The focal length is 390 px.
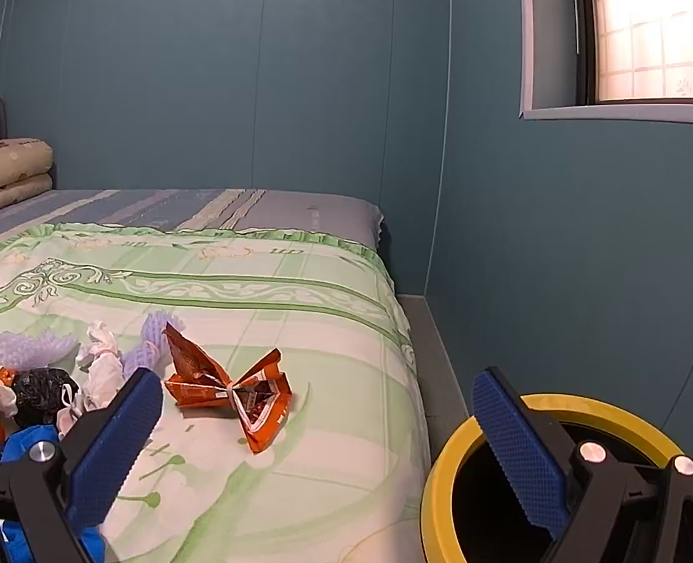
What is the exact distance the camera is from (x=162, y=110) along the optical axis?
5.147 ft

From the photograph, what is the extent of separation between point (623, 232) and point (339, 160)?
1355mm

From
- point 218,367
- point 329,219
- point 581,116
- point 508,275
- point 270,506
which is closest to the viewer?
point 270,506

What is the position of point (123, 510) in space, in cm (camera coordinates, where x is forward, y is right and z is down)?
(20.9, -15.7, 17.0)

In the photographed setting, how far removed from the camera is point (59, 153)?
5.316 feet

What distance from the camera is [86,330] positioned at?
43.6 centimetres

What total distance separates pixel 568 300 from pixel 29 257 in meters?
1.123

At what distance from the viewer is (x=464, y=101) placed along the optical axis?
4.306ft

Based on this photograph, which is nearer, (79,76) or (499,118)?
(499,118)

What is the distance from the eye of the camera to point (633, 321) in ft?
1.448

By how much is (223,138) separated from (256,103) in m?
0.224

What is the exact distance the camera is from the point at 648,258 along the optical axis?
1.361 ft

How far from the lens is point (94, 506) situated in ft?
0.205

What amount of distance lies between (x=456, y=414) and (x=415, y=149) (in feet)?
3.702

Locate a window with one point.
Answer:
[682,3]

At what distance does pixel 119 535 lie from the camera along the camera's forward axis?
7.36 inches

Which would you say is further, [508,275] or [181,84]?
[181,84]

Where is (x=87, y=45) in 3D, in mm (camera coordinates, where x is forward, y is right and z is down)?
(1409, -1358, -1247)

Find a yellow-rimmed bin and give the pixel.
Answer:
[482, 521]
